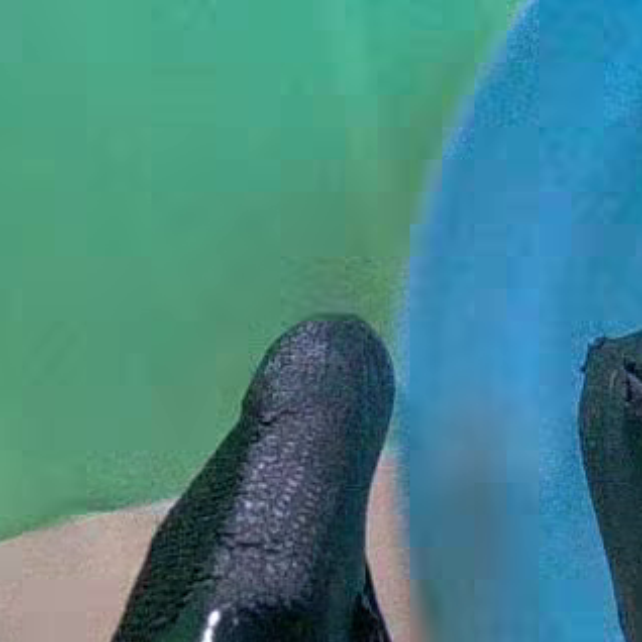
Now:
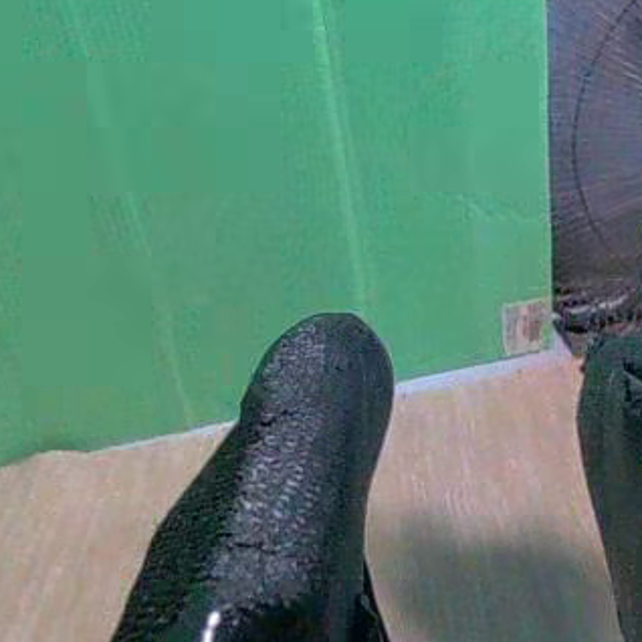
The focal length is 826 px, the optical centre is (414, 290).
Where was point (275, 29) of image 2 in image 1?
[306, 43]
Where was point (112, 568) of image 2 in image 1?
out of view
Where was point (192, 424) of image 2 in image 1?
hidden
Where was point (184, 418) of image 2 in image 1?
hidden
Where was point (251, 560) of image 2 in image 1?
on the gripper
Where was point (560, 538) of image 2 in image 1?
out of view
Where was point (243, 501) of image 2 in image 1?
on the gripper
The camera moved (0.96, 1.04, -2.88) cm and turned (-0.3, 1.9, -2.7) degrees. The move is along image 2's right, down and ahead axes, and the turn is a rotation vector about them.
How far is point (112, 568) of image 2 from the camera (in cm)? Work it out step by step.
Match in image 1: out of view, so can't triangulate
Depth ~ 31.6 cm
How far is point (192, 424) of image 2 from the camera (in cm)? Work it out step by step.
Match in image 1: hidden, so can't triangulate
Depth ~ 38.5 cm
